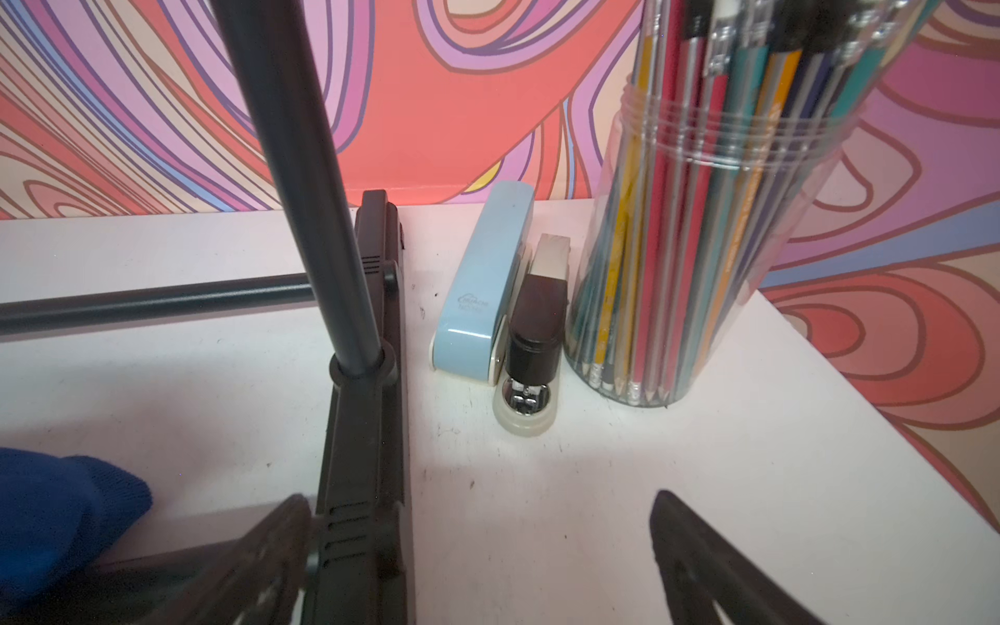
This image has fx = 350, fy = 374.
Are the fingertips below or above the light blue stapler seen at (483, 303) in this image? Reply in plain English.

In the image, the fingertips are below the light blue stapler seen at (483, 303).

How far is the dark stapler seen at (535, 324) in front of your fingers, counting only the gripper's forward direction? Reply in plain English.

Only counting the approach direction, the dark stapler seen at (535, 324) is forward of the fingertip plane by 10 cm.

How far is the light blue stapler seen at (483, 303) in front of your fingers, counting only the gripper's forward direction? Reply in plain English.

Only counting the approach direction, the light blue stapler seen at (483, 303) is forward of the fingertip plane by 12 cm.

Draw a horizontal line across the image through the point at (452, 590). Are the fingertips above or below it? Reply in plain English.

In the image, the fingertips are above the point at (452, 590).

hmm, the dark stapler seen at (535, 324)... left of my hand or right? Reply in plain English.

Horizontally, the dark stapler seen at (535, 324) is offset from the gripper to the right.

